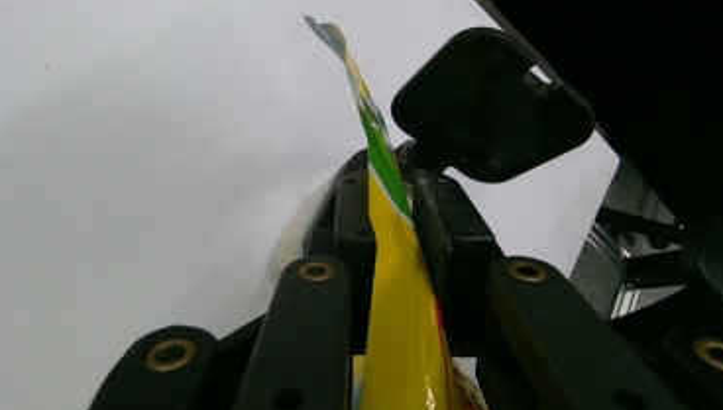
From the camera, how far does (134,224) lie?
23.4 cm

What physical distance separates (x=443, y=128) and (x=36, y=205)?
21.3 cm

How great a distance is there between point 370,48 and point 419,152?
0.505 ft

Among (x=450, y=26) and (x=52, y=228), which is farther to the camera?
(x=450, y=26)

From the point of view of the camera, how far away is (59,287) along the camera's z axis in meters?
0.21

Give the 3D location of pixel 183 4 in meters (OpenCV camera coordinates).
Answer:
(-0.120, -0.135, 0.280)

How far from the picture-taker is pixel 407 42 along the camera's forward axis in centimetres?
36.1

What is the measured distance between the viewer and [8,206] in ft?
0.69

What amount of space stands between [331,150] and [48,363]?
7.93 inches

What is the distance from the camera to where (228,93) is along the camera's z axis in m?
0.28

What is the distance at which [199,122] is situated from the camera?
26.5cm

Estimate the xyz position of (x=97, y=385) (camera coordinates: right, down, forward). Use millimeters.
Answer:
(-132, 90, 208)

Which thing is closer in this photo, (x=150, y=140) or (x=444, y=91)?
(x=444, y=91)

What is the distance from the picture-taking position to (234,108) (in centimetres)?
27.8

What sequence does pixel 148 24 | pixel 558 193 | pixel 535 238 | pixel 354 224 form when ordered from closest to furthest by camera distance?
pixel 354 224, pixel 148 24, pixel 535 238, pixel 558 193

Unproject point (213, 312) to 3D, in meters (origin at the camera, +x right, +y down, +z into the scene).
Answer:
(-0.084, 0.061, 0.239)

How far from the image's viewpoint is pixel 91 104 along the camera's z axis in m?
0.24

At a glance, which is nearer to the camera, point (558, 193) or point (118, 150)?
point (118, 150)

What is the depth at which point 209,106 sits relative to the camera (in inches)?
10.64

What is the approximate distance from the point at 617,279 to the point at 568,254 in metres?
1.25

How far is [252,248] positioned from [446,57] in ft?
0.52

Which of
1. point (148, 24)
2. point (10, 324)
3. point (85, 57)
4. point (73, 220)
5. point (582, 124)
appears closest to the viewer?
point (582, 124)

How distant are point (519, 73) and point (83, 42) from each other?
246mm
